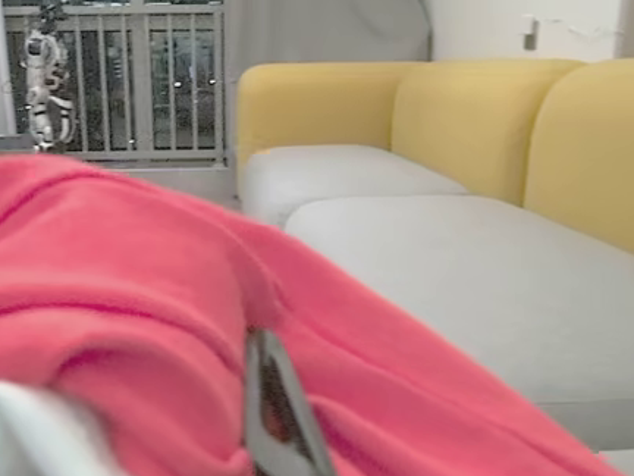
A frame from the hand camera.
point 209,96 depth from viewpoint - 4153 mm
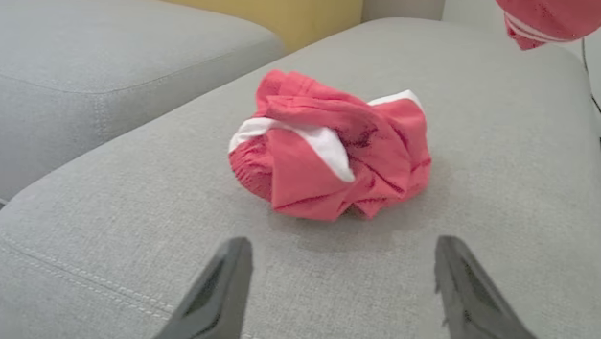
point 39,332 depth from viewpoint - 383 mm
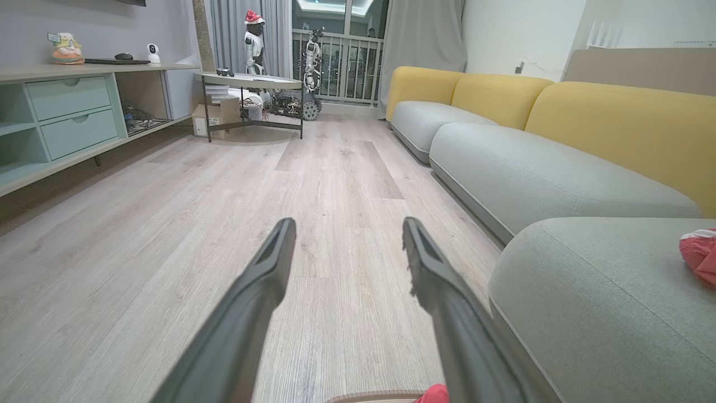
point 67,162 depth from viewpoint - 1075 mm
